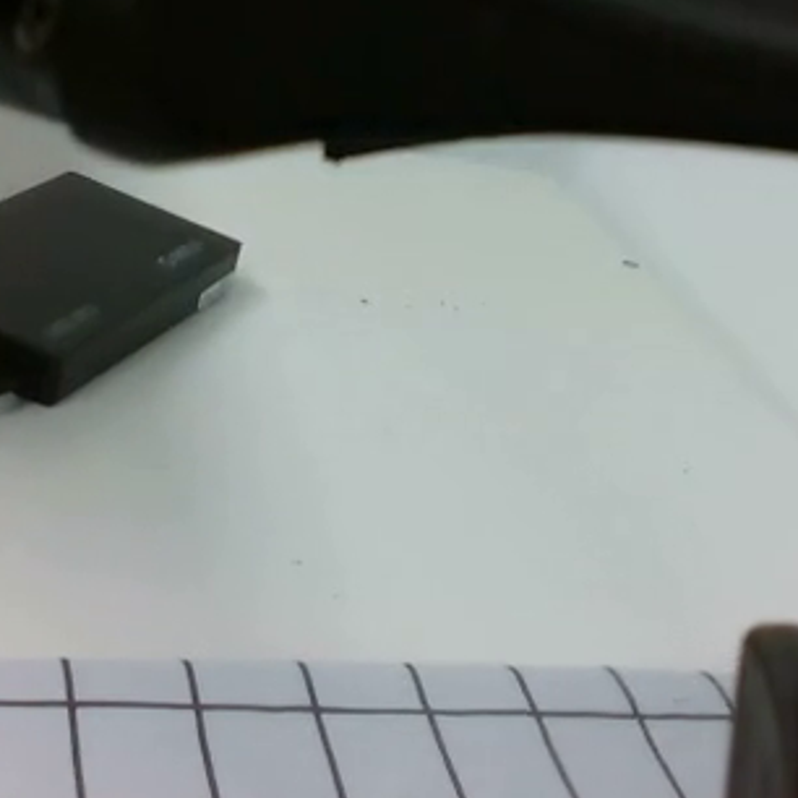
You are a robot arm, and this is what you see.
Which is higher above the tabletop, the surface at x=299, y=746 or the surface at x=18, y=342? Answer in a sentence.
Of the surface at x=299, y=746 and the surface at x=18, y=342, the surface at x=18, y=342 is higher.
